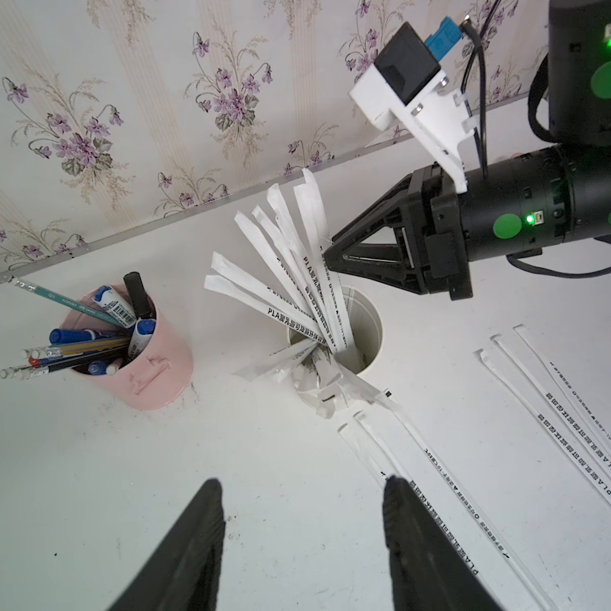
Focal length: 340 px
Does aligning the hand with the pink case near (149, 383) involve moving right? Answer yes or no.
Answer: no
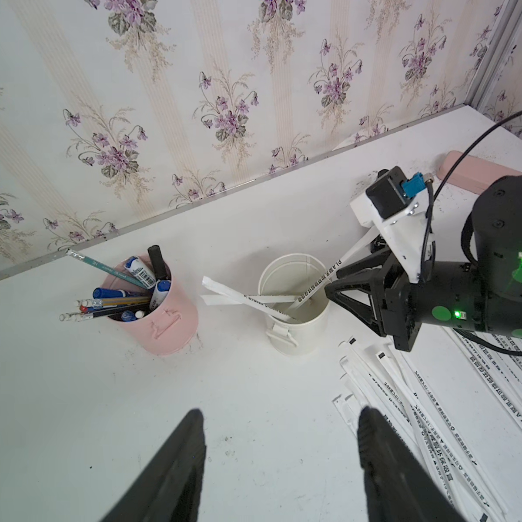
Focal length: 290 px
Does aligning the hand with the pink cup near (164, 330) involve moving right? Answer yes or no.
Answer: no
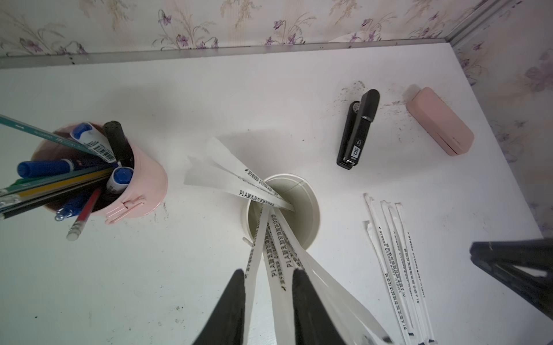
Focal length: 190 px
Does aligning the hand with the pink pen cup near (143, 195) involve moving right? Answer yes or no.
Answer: no
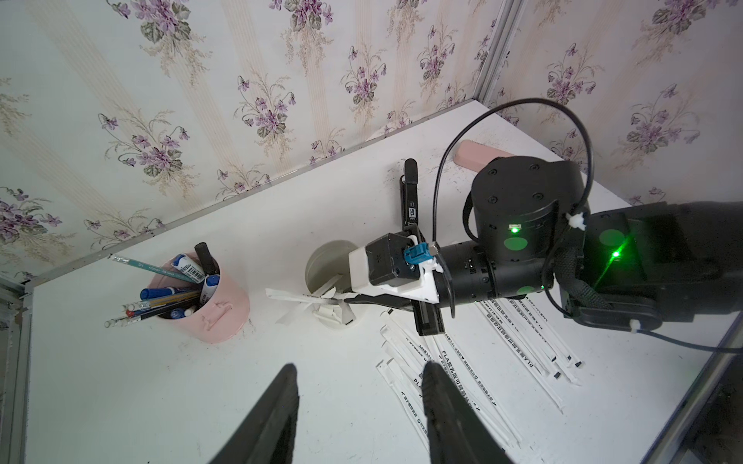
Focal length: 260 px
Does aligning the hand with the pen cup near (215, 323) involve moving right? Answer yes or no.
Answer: no
